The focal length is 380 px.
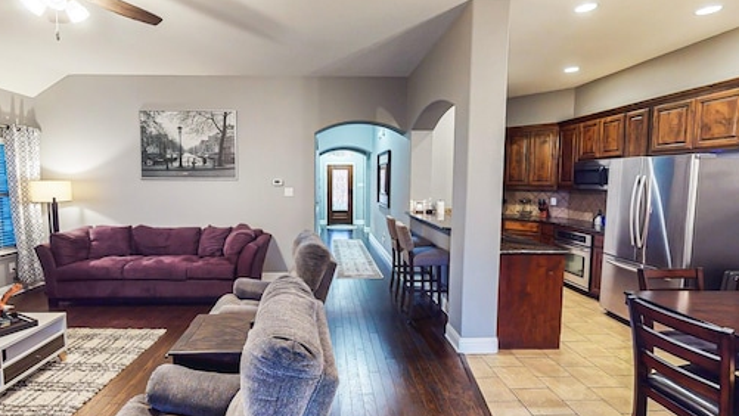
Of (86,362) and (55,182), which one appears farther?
(55,182)

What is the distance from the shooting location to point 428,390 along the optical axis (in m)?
2.70

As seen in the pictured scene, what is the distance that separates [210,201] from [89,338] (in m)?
2.35

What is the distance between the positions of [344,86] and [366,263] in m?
2.96

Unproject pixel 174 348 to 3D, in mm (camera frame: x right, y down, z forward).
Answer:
(-962, 691, 1765)

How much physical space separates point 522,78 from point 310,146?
10.2 feet

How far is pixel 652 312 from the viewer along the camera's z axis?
1625 mm

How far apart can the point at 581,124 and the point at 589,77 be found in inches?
26.6

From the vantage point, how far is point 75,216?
4.89 m

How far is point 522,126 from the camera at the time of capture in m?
6.25

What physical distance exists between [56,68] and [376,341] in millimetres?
5171

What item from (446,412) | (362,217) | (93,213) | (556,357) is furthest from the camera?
(362,217)

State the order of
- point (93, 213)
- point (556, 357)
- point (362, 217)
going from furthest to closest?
1. point (362, 217)
2. point (93, 213)
3. point (556, 357)

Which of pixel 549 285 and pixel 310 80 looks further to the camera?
pixel 310 80

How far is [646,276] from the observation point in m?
2.35

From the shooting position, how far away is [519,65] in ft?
16.0

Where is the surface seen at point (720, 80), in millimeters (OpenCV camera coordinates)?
(3285, -1209, 3886)

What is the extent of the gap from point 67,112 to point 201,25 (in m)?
2.96

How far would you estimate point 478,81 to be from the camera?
10.2ft

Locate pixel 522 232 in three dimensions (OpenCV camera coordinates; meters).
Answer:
(2.28, 0.37, 5.96)

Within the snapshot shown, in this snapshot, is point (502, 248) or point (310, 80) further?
point (310, 80)

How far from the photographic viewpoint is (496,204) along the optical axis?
3.22 meters

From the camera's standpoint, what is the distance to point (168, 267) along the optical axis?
4086mm
